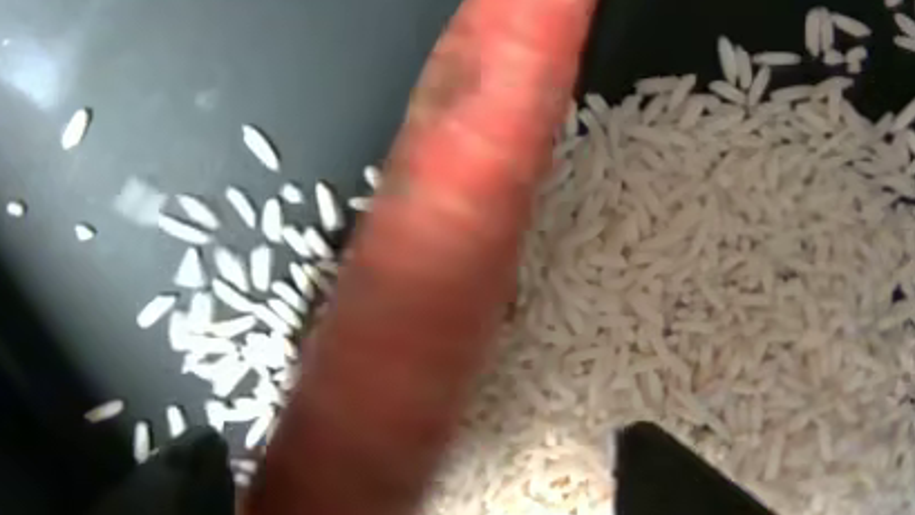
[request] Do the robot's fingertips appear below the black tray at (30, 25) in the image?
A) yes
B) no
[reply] A
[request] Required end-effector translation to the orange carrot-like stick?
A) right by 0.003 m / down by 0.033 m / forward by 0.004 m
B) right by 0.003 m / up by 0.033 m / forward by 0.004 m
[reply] B
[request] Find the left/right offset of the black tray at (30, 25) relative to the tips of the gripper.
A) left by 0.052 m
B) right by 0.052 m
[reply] A
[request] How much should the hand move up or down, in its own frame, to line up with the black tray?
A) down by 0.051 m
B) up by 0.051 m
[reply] B
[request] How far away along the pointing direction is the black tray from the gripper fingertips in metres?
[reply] 0.029 m.
